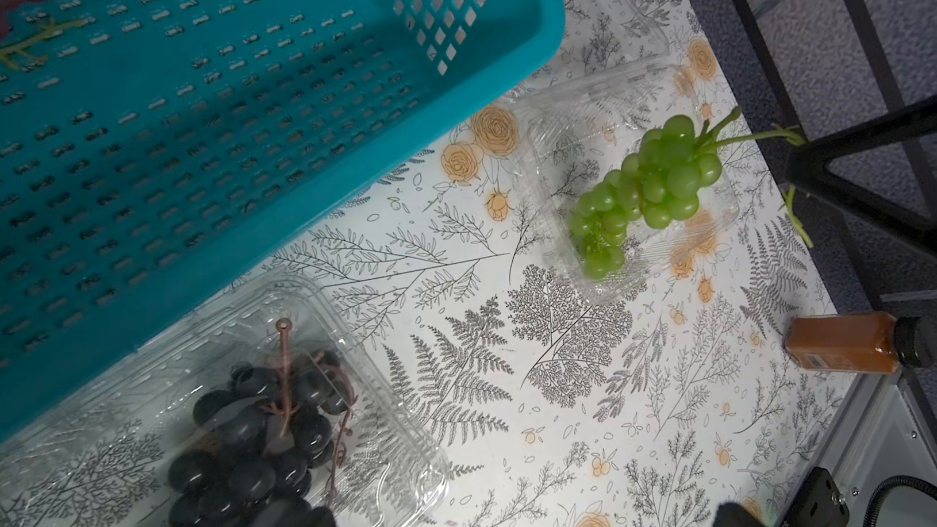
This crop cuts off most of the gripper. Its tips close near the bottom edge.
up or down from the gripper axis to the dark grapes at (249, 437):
down
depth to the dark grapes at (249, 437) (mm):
181
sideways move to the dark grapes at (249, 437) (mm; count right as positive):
-126
